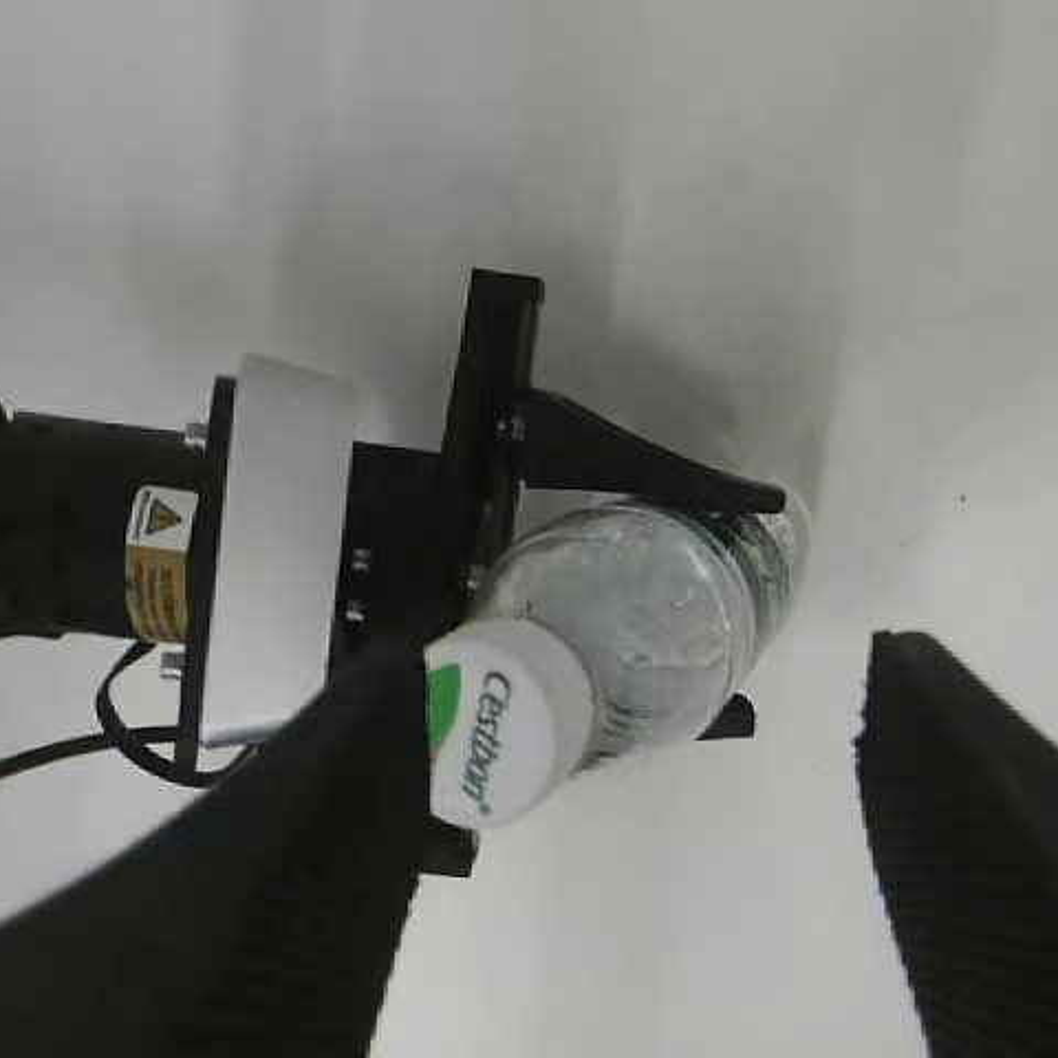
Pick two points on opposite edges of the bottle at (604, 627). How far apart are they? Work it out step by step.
Real size ≈ 5.5 cm
Edges: (557, 520), (658, 750)
Apparent size = sqrt((658 - 557)^2 + (750 - 520)^2) = 251 px
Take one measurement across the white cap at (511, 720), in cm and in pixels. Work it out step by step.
Real size ≈ 3.1 cm
Edges: (507, 621), (516, 817)
Apparent size = sqrt((516 - 507)^2 + (817 - 621)^2) = 196 px
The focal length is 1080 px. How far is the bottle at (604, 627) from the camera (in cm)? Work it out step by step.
Distance from the camera = focal length * real size / apparent size = 1080 * 5.5 / 251 = 23.7 cm
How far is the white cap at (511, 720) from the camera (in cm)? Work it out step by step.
Distance from the camera = focal length * real size / apparent size = 1080 * 3.1 / 196 = 17.1 cm
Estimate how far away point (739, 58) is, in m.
0.320
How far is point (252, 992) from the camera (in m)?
0.071
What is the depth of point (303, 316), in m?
0.374
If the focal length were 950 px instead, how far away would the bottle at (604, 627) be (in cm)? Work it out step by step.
Distance from the camera = focal length * real size / apparent size = 950 * 5.5 / 251 = 20.8 cm
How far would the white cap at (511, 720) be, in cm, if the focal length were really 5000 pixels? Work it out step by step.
Distance from the camera = focal length * real size / apparent size = 5000 * 3.1 / 196 = 79.1 cm
